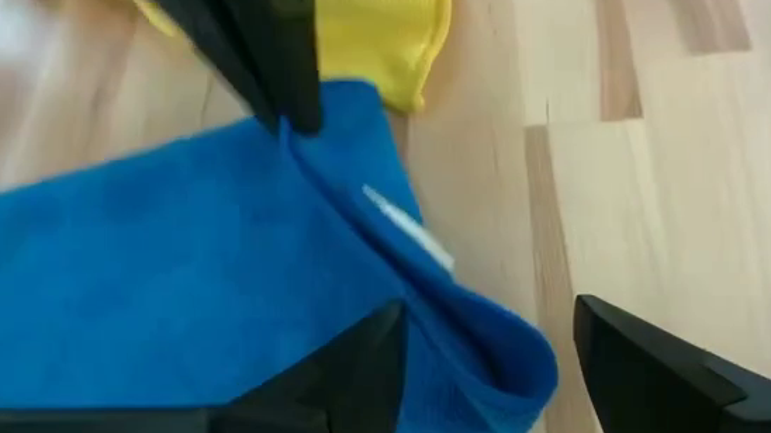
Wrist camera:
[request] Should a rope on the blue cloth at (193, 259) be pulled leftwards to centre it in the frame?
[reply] No
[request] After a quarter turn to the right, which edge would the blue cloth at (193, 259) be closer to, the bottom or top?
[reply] Top
